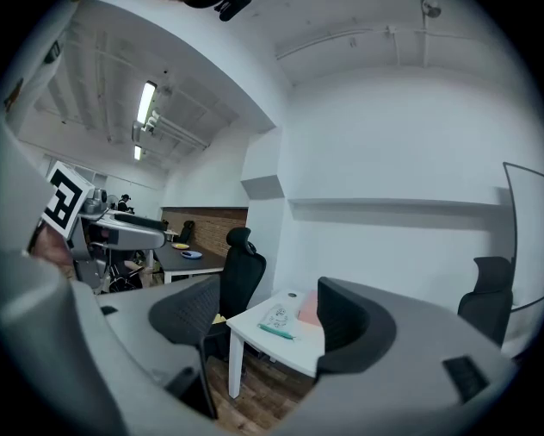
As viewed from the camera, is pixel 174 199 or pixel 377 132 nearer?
pixel 377 132

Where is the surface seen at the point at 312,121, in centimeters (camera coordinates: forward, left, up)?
(104.2, -39.7, 91.8)

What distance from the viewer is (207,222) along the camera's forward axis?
2.088 m

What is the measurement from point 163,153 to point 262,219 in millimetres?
4720

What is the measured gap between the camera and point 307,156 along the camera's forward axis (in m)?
1.019

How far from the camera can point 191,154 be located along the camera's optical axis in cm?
312.6

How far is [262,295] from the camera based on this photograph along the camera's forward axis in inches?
38.81

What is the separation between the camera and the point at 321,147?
0.957 m

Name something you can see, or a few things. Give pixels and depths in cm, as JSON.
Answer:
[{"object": "pouch", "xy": [276, 320], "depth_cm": 52.6}]

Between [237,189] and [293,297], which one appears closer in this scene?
[293,297]

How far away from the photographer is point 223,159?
1.919 metres

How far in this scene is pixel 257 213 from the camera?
1.187 meters

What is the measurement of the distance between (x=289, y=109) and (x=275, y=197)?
3.705 ft

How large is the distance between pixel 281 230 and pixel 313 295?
522 millimetres

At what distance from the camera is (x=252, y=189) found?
3.823 ft

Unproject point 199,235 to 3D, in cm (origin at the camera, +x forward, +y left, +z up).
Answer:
(217.6, 132.9, -32.9)

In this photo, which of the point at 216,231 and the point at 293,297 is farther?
the point at 216,231

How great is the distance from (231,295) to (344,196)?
110.7 cm
